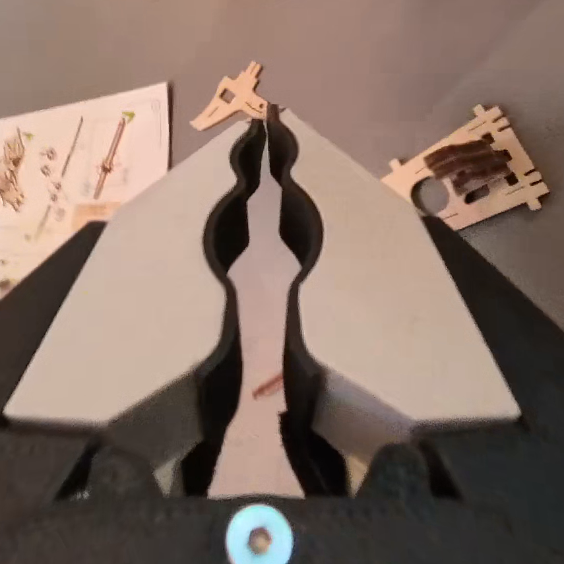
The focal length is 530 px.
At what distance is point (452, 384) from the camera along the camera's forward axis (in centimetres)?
7.2

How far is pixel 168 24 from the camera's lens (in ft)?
0.79

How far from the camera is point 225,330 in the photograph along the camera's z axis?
7.7cm

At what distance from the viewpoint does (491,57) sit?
0.541ft

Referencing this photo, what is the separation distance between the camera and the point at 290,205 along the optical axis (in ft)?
0.35
